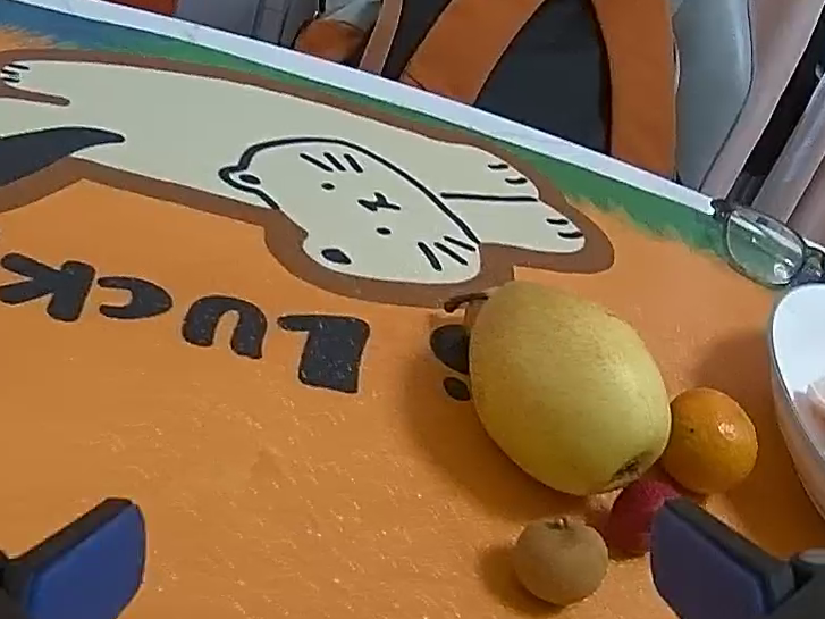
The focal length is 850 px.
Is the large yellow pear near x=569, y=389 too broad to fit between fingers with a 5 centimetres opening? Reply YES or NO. YES
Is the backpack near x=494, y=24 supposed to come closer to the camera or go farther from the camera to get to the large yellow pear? closer
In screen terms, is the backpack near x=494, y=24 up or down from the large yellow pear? up
